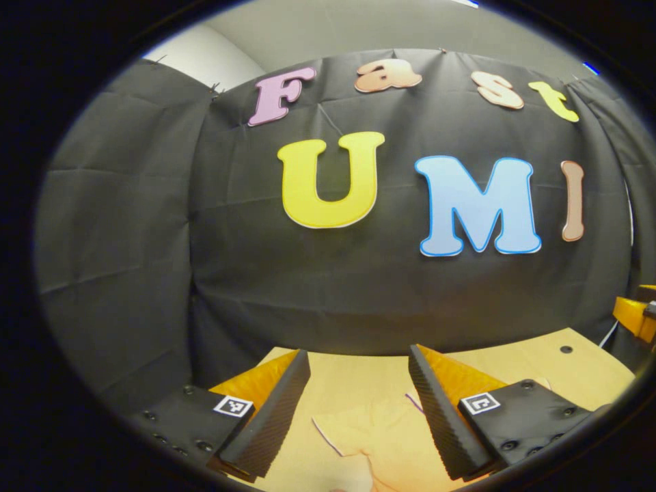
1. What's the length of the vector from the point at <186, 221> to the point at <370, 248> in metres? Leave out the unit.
0.830
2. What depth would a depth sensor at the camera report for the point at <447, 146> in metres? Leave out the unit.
0.569
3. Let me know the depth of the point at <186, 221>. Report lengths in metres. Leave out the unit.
0.861
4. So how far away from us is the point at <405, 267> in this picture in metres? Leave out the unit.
0.610
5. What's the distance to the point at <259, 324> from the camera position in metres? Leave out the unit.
0.754
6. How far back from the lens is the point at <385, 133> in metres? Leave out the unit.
0.642
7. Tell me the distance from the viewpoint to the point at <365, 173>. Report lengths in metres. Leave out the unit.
0.648
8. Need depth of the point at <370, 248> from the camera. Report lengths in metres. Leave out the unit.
0.639
